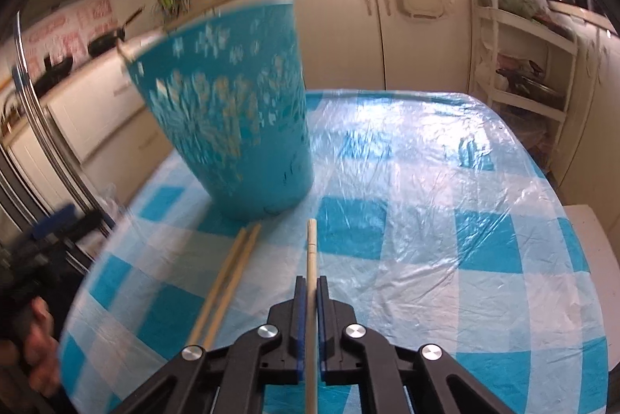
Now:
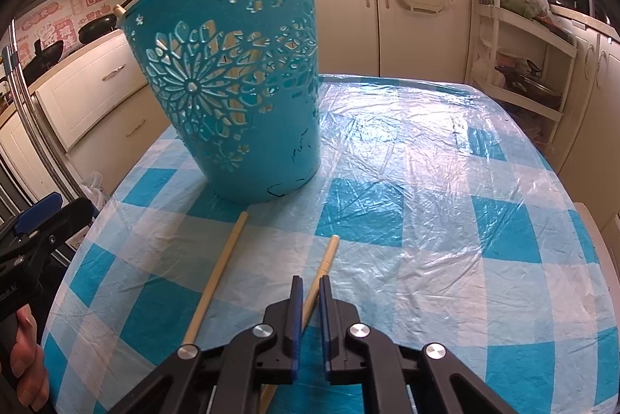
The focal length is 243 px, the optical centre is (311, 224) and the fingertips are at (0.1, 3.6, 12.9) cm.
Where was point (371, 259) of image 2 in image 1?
[351, 270]
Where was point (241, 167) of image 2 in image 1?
[238, 191]
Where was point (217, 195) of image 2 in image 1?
[221, 213]
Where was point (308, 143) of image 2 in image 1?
[298, 167]
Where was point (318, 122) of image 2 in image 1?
[311, 143]
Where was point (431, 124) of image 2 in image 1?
[421, 138]
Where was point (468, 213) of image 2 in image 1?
[448, 226]
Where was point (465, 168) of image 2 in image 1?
[451, 181]
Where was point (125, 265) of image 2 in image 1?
[140, 274]
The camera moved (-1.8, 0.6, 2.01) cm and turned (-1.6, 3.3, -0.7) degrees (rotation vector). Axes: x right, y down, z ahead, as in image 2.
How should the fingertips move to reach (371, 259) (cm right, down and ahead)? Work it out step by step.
In image 1: (351, 270)
Lens distortion: small
Without the rotation = (351, 270) rotated by (1.6, -3.3, 0.7) degrees = (336, 263)
Disparity in x = 336 - 371 = -35 px
Pixels from centre = 336 - 311 = 25 px
Depth = (focal length * move right - pixels from centre * move ahead) / disparity = (243 * (-1.8) - 25 * 2.01) / (-35) = (-437.4 - 50.25) / (-35) = -487.65 / (-35) = 13.9 cm
Right of the camera = (x - centre x) * depth / focal length = (371 - 311) * 13.9 / 243 = 3.4 cm
Down from the camera = (y - centre y) * depth / focal length = (259 - 224) * 13.9 / 243 = 2.0 cm
From the fingertips = (right, down, depth) - fingertips = (3.4, 2.0, 13.9) - (0.1, 3.6, 12.9) = (3.3, -1.6, 1.0) cm
Would closing now pinch that exact spot? maybe
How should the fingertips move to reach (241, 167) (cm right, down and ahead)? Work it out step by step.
In image 1: (238, 191)
Lens distortion: small
Without the rotation = (238, 191) rotated by (1.6, -3.3, 0.7) degrees = (223, 182)
Disparity in x = 223 - 241 = -18 px
Pixels from centre = 223 - 311 = -88 px
Depth = (focal length * move right - pixels from centre * move ahead) / disparity = (243 * (-1.8) - (-88) * 2.01) / (-18) = (-437.4 - (-176.88)) / (-18) = -260.52 / (-18) = 14.5 cm
Right of the camera: about -4.4 cm
Down from the camera: about -3.6 cm
From the fingertips = (right, down, depth) - fingertips = (-4.4, -3.6, 14.5) - (0.1, 3.6, 12.9) = (-4.5, -7.2, 1.6) cm
Would closing now pinch that exact spot? no
